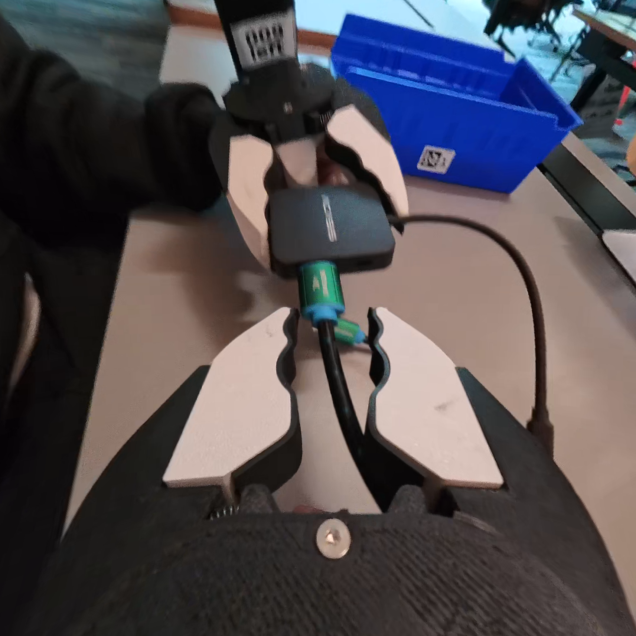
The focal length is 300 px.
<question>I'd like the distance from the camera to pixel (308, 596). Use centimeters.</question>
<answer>4.2 centimeters.</answer>
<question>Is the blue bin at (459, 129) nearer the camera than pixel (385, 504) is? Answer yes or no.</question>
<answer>No.</answer>
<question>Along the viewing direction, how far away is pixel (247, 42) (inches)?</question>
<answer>7.7 inches.</answer>
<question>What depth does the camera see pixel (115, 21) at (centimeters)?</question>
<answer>238.3 centimeters.</answer>
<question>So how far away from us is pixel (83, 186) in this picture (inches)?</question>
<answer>11.1 inches.</answer>
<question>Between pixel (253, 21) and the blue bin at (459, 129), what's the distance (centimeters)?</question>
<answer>27.0 centimeters.</answer>
